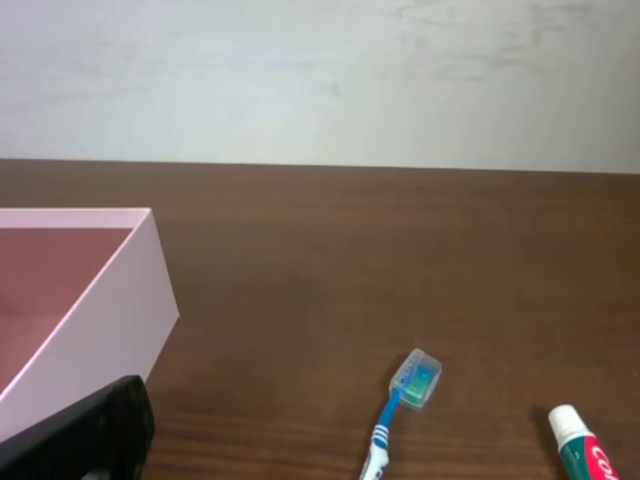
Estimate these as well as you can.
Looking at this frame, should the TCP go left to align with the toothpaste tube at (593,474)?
No
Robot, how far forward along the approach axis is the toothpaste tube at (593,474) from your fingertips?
The toothpaste tube at (593,474): 3.9 in.
